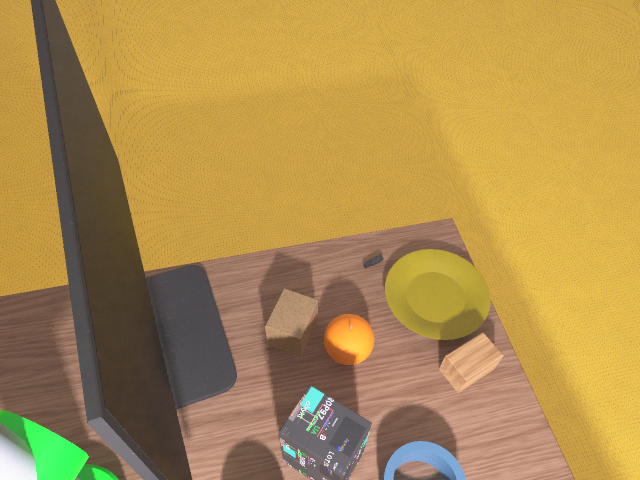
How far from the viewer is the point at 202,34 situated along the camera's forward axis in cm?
246.6

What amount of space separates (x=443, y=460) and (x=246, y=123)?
1682 millimetres

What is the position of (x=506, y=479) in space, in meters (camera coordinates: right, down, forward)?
(0.237, 0.304, 0.697)

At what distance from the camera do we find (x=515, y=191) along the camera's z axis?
6.368ft

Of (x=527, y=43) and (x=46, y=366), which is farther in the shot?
(x=527, y=43)

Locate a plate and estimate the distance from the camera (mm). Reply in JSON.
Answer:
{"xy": [437, 294], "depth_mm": 852}

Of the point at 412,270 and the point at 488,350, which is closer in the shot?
the point at 488,350

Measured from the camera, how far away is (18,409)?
2.426ft

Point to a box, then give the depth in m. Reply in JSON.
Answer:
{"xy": [323, 437], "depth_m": 0.602}

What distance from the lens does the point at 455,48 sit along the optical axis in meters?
2.44

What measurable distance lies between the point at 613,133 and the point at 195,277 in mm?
1901

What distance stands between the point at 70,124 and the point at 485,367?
1.895ft

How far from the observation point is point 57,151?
1.328ft

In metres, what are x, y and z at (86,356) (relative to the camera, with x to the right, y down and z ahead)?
(-0.132, 0.066, 0.310)

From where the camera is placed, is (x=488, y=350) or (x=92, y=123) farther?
(x=488, y=350)

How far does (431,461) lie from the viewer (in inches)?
27.39

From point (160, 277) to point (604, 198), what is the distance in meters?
1.66

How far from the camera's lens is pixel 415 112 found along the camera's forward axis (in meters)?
2.18

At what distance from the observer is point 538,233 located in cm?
183.2
